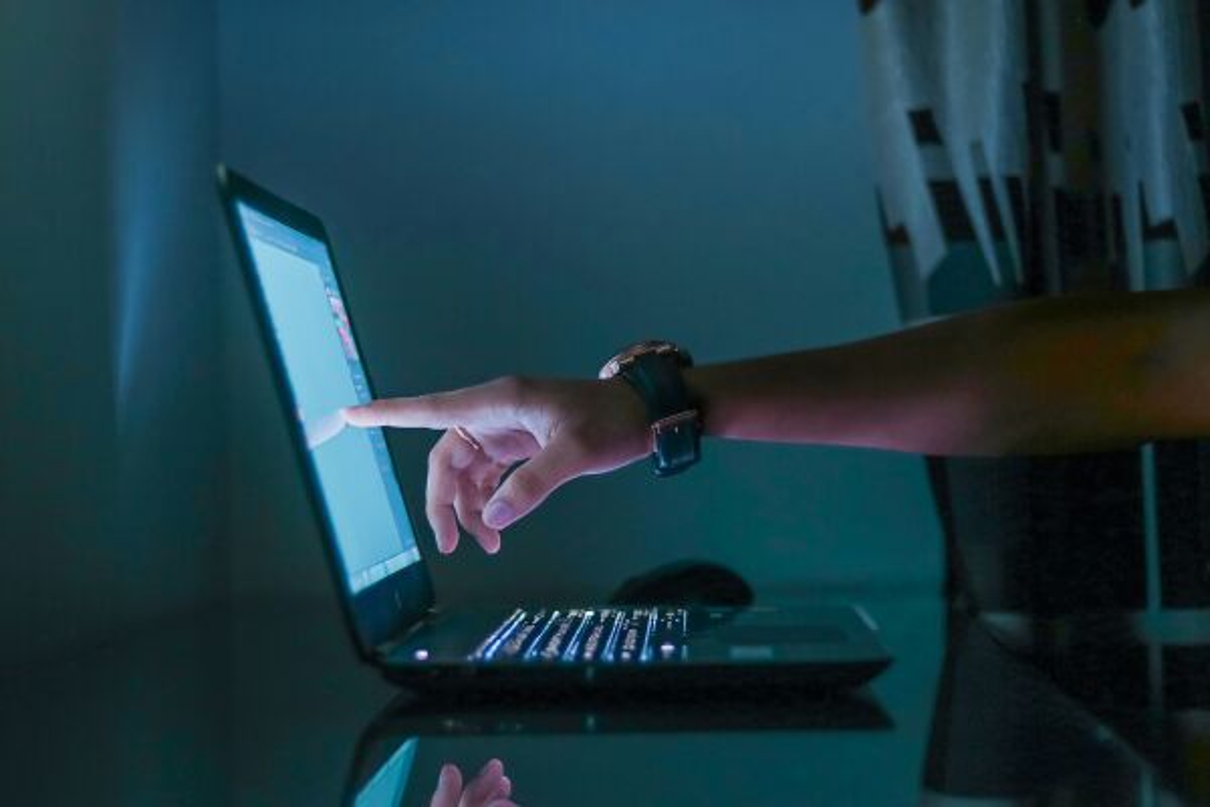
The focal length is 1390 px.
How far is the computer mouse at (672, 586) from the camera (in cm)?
134.6
